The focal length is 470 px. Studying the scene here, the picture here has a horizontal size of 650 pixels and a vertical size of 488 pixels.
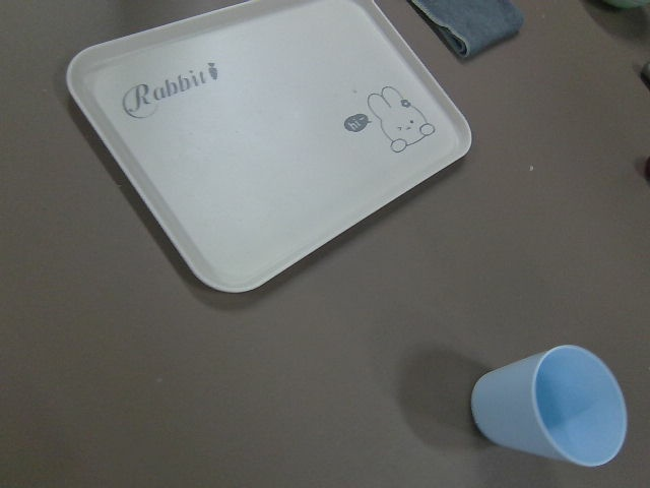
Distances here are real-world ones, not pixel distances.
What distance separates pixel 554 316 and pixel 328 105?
284 mm

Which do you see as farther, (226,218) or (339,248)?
(339,248)

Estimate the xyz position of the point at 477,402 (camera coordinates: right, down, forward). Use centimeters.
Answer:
(11.8, 12.0, 36.4)

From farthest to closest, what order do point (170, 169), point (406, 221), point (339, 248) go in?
point (406, 221) > point (339, 248) > point (170, 169)

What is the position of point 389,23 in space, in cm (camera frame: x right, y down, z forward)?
(6.5, -22.5, 47.7)

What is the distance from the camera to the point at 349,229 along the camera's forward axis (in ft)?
1.290

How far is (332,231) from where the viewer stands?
382mm

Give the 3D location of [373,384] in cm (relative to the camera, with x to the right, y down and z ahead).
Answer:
(3.6, 10.3, 35.3)

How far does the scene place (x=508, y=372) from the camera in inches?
13.42

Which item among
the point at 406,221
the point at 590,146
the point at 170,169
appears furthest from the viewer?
the point at 590,146

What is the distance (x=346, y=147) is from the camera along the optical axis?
0.419 metres

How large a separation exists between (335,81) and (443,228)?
0.169 meters

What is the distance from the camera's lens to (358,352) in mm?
358

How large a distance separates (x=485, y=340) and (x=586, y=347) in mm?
112

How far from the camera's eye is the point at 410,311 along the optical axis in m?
0.386

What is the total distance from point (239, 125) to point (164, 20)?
114 mm

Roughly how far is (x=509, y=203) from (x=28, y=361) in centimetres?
41.8

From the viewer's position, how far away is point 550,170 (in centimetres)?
50.2

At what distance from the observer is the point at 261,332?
0.338m

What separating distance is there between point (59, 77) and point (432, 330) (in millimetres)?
348

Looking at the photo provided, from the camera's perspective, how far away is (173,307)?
323mm

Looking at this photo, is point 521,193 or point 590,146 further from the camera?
point 590,146

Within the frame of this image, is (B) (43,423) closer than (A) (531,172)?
Yes
